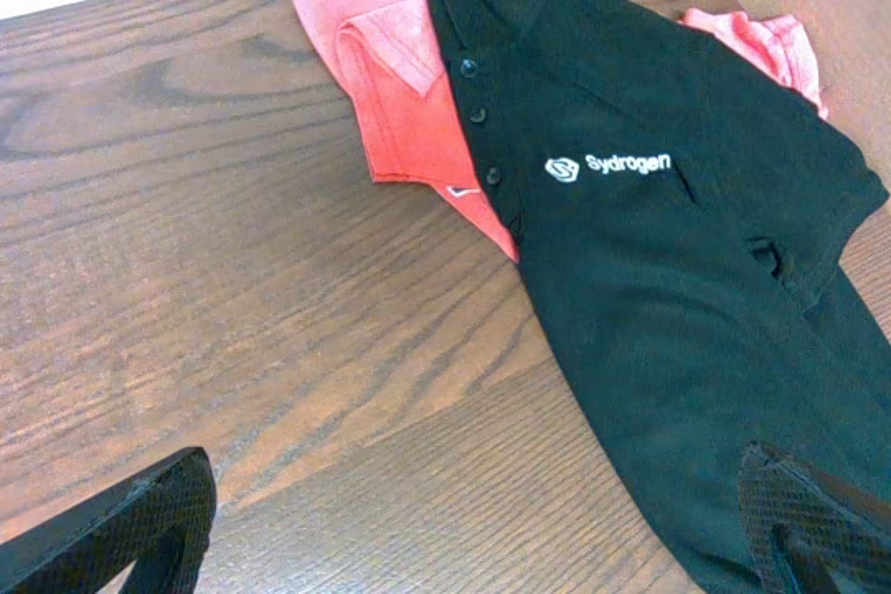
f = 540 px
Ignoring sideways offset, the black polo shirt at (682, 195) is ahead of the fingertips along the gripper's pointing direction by 28 cm.
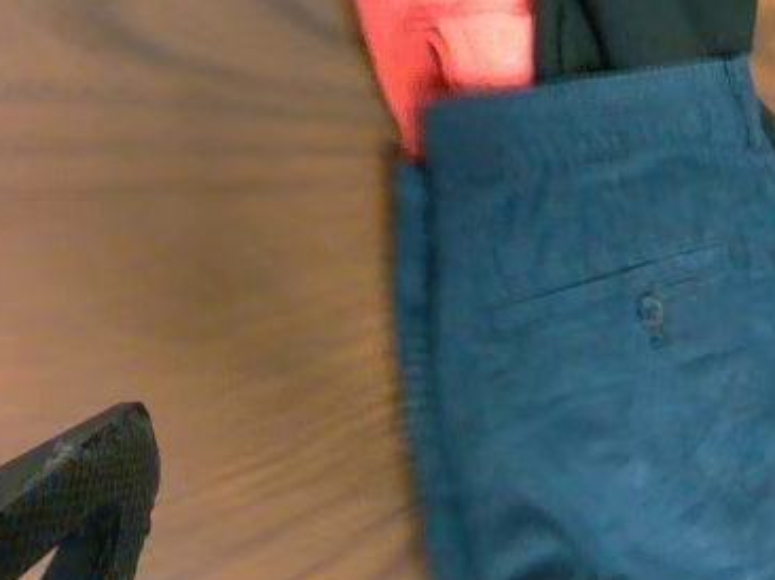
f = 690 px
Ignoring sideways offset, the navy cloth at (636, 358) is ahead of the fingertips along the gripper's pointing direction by 18 cm.
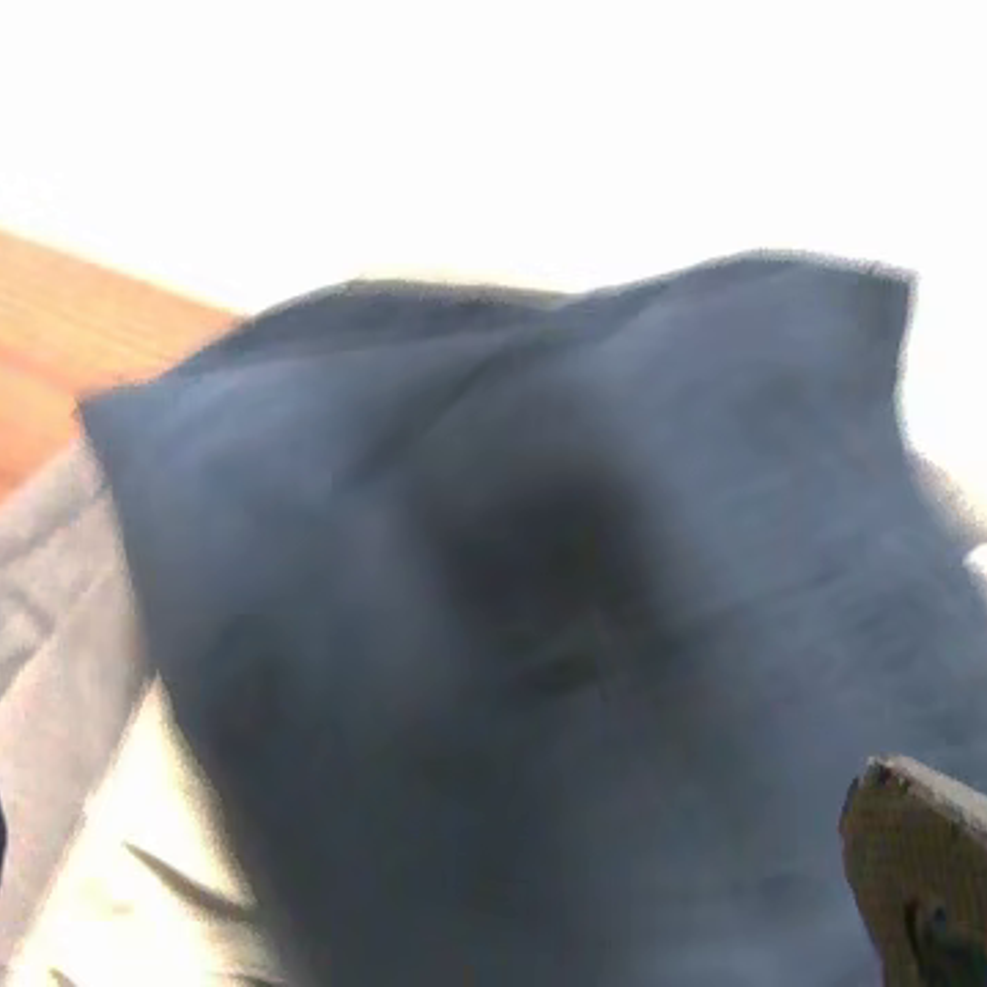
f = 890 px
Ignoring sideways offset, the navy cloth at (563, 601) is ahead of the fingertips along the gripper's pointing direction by 14 cm.
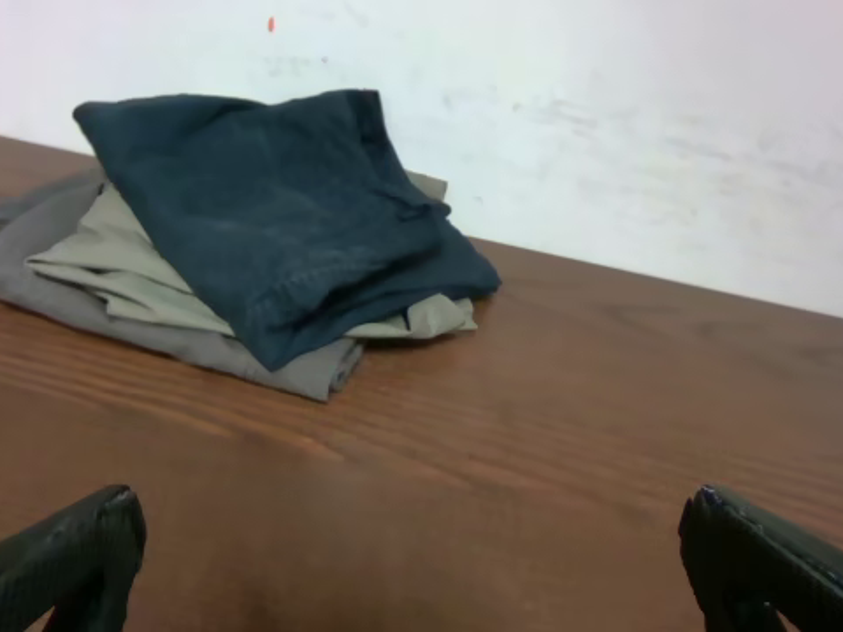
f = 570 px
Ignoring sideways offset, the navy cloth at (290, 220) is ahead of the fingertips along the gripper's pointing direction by 33 cm.
